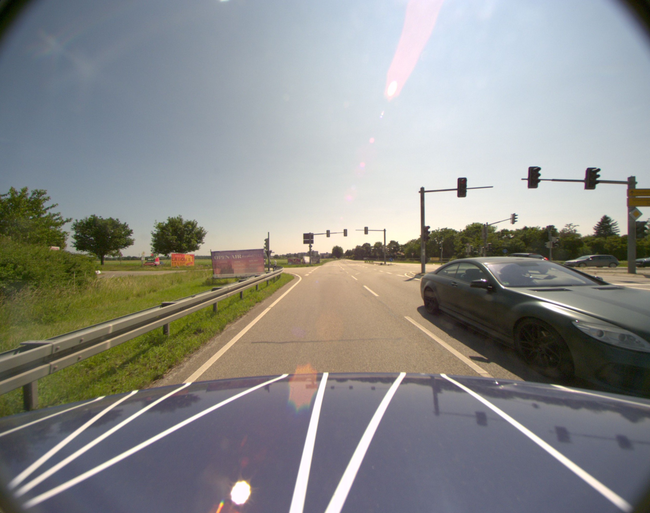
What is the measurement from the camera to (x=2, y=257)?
8.64 m

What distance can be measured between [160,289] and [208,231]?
46.1 m

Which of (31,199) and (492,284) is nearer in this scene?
(492,284)

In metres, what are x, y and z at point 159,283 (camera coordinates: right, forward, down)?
(-10.78, 14.77, 1.58)

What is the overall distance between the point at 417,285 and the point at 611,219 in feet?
349

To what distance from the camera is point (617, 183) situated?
49.3 ft

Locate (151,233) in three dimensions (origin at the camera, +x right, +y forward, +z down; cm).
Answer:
(-3587, 4679, -519)

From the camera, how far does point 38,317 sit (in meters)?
6.70

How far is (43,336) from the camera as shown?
5445 mm

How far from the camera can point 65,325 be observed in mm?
6459

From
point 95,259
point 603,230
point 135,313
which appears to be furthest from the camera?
point 603,230

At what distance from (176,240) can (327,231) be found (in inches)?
1267

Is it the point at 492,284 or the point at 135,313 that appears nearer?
the point at 492,284

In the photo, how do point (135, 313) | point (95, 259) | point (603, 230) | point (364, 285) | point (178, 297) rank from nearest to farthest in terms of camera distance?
point (135, 313) → point (178, 297) → point (364, 285) → point (95, 259) → point (603, 230)

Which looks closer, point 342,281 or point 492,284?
point 492,284

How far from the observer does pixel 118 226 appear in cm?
5697

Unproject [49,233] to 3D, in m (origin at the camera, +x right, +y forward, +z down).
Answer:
(-16.59, 13.70, -1.51)

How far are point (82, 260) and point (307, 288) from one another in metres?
15.4

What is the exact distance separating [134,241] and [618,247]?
12778 centimetres

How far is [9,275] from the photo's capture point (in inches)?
326

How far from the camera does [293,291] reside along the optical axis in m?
10.9

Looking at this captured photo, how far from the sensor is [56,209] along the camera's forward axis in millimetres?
14378

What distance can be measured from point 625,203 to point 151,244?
64.8m
